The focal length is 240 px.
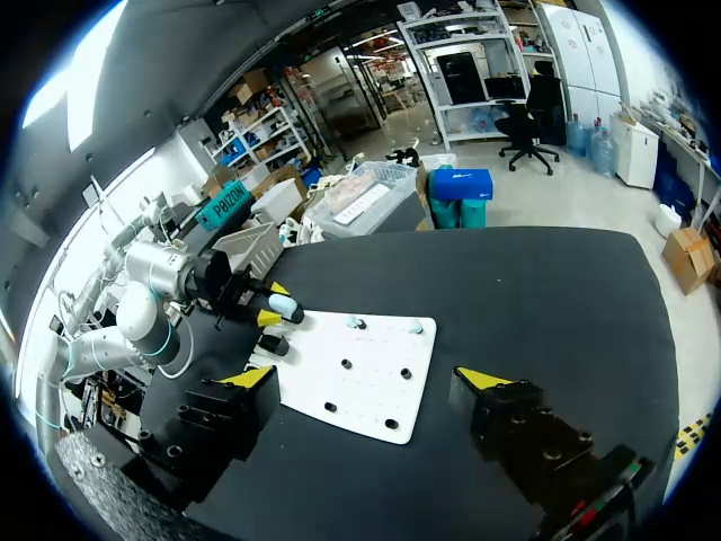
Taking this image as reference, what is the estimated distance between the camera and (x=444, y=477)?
167 mm

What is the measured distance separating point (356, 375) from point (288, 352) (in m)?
0.128

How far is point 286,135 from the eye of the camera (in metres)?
3.018

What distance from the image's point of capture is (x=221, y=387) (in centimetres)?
6.8

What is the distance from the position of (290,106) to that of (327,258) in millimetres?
3374

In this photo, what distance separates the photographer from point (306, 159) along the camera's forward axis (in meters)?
3.216

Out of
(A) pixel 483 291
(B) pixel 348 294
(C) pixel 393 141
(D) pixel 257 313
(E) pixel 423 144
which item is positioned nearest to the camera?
(A) pixel 483 291

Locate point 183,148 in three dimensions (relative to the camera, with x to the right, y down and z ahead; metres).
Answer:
(-3.698, -2.737, 3.156)

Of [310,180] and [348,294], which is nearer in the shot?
[348,294]

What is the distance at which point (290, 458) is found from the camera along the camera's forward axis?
0.771ft

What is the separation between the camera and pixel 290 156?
3346mm

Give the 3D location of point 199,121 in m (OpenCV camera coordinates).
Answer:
(-3.529, -3.455, 3.236)

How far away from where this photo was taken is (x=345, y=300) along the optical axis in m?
0.386

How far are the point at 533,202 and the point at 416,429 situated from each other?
72.73 inches

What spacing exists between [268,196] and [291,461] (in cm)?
192.2

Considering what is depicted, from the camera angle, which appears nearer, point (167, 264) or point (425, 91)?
point (167, 264)

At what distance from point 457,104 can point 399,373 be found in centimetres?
293.3

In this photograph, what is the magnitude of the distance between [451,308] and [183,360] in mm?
655

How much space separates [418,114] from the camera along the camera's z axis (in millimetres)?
3829

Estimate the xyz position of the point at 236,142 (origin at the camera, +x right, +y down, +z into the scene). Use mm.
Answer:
(-2341, -2543, 3279)

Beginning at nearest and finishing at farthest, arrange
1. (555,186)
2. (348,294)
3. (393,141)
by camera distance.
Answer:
(348,294) → (555,186) → (393,141)

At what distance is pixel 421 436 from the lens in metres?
0.206
